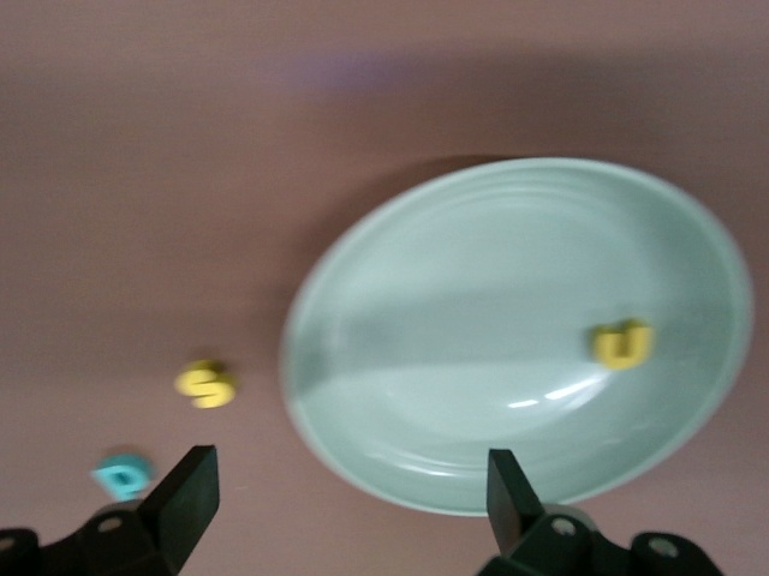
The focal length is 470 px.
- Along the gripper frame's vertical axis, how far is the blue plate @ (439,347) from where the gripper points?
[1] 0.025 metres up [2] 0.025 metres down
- 1
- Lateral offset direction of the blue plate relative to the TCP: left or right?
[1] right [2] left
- 1
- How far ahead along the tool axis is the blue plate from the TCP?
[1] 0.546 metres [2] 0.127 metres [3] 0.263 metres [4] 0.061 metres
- 4
